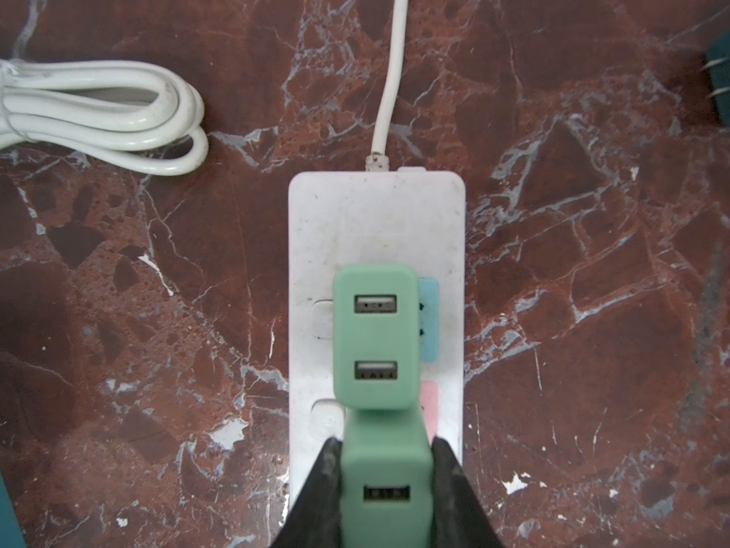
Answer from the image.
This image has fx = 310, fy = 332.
please estimate depth for pixel (208, 27) Answer: 17.2 cm.
Range to the green USB charger plug at pixel (384, 474)? Answer: 8.1 cm.
How far back from the lens is pixel (391, 257)? Answer: 13.4 cm.
Need depth of the white power strip at pixel (372, 223) from the camera. Answer: 13.5 cm.
Compute the norm of the vector from the green USB charger plug at pixel (384, 474) to the white power strip at pixel (372, 223). Answer: 8.8 cm.
